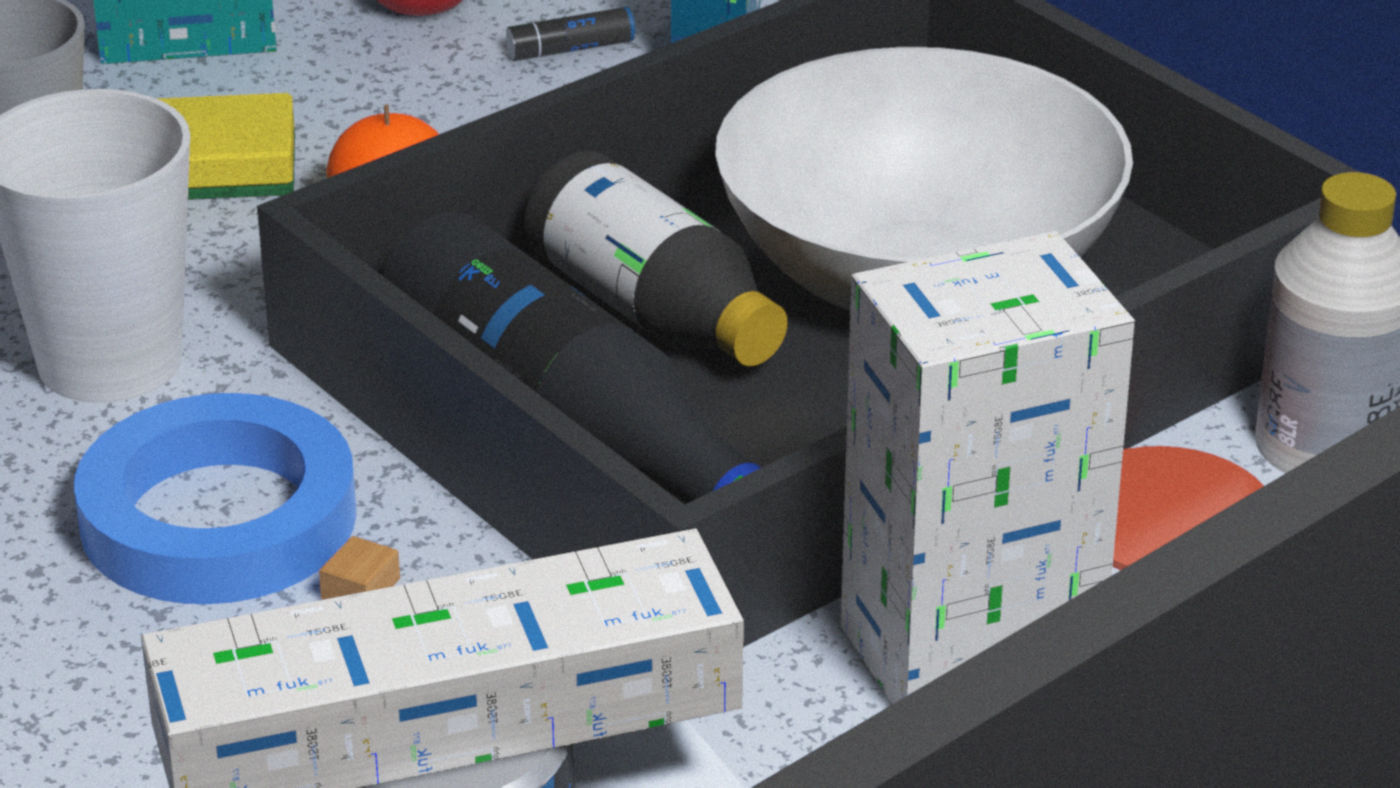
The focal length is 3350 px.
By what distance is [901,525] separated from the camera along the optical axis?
126.3cm

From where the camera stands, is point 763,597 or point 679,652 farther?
point 763,597

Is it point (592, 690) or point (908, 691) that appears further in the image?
point (908, 691)

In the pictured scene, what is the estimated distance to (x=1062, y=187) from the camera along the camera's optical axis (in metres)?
1.572

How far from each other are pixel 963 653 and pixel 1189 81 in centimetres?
38.7

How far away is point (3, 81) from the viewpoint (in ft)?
5.119

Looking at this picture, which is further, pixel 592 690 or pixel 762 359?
pixel 762 359

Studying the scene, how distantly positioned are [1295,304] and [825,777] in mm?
623

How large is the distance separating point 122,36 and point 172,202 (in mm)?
308

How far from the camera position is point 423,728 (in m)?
1.045

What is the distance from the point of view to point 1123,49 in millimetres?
1590

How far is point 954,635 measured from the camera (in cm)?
128.8

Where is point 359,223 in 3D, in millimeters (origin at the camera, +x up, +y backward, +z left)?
(77, -1505, 153)

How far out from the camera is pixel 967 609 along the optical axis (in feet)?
4.209

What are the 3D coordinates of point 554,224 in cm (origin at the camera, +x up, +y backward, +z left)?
(7.7, -152.7, 6.6)

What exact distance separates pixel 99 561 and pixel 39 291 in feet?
0.447

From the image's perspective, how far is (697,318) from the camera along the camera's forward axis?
1.476 meters
